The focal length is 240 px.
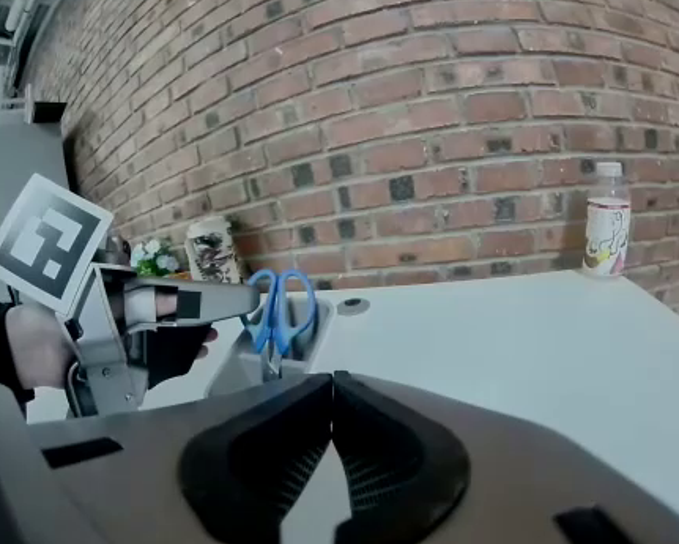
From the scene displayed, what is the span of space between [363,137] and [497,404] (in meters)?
0.408

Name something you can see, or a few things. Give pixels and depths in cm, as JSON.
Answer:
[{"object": "grey plastic container", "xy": [241, 355], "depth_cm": 20.9}]

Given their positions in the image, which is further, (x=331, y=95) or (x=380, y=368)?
(x=331, y=95)

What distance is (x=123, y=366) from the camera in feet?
0.377

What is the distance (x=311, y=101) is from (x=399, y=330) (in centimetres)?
40.6

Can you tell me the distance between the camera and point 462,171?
349 millimetres

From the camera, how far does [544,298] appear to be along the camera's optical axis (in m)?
0.287

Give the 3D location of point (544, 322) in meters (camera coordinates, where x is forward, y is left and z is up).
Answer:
(0.246, -0.257, -0.067)

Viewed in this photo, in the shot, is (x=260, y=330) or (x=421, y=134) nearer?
(x=260, y=330)

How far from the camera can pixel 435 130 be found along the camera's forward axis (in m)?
0.335

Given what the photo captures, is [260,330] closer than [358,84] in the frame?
Yes

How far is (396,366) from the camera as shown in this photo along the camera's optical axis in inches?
9.90

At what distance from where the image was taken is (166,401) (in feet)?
0.784

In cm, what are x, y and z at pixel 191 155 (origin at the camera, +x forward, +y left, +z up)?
(46.2, 34.7, 26.9)

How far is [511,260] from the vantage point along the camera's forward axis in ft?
1.253

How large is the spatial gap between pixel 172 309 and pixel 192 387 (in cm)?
18.7

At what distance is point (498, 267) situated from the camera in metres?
0.392

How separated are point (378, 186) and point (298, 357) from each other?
0.313 m
